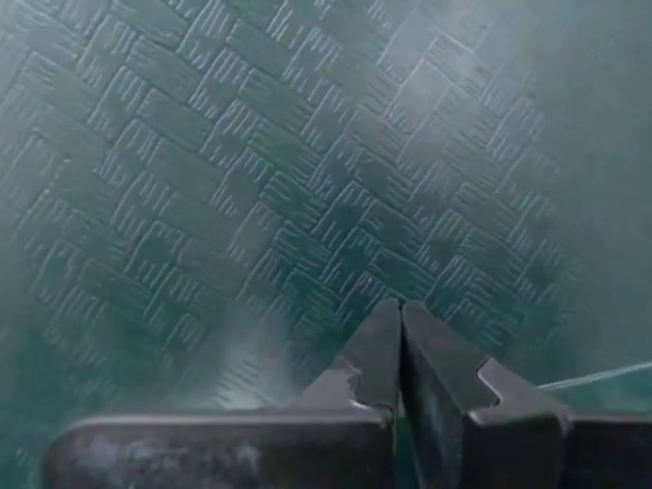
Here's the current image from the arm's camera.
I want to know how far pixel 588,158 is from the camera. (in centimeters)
Close to 10.6 cm.
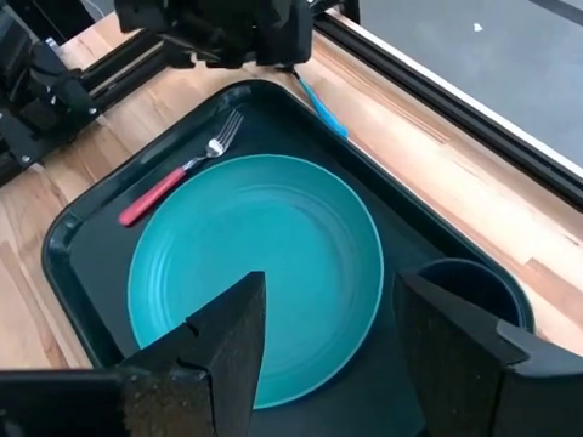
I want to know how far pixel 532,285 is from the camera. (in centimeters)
Close to 37.0 cm.
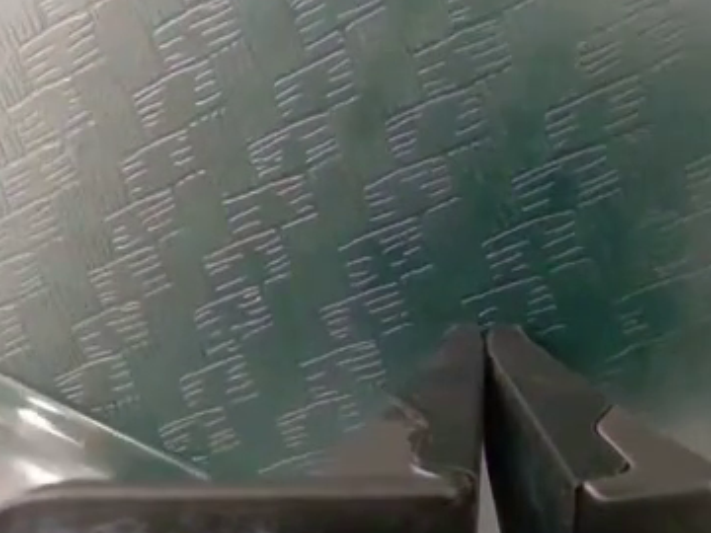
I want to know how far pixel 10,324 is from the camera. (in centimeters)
Close to 13.4 cm.
